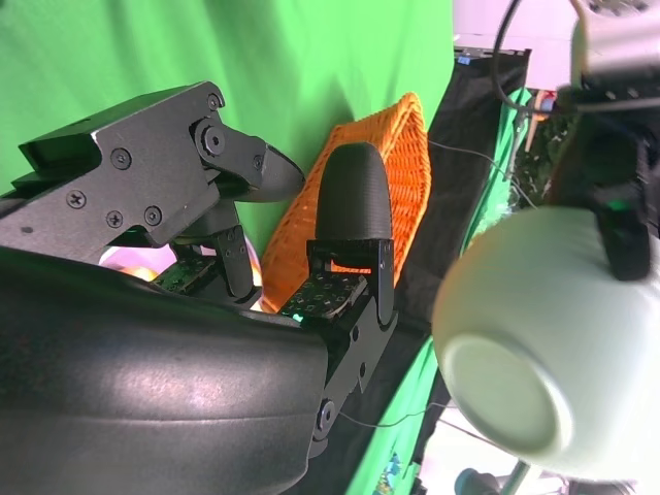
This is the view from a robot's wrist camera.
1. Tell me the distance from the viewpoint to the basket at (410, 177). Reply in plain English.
Roughly 51.8 centimeters from the viewpoint.
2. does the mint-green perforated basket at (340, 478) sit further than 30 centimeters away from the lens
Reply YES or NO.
I can't spot any mint-green perforated basket.
